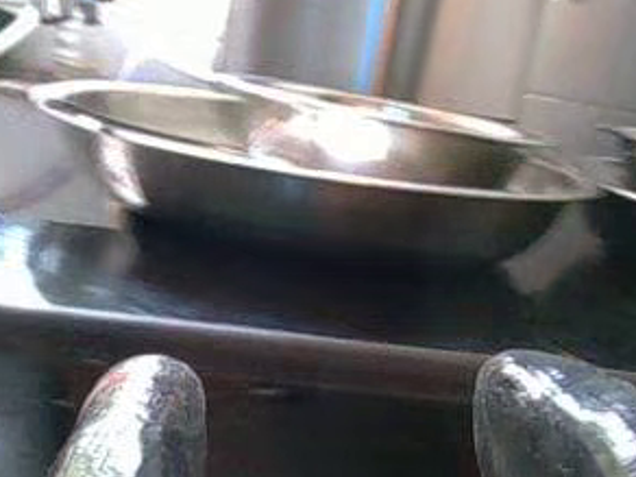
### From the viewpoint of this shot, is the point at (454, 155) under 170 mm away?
No

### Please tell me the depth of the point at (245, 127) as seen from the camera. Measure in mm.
About 404 mm

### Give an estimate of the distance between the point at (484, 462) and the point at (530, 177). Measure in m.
About 0.227 m

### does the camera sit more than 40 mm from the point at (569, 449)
Yes

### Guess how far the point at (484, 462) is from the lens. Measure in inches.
About 4.0 in

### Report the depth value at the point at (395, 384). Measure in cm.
About 22.2 cm

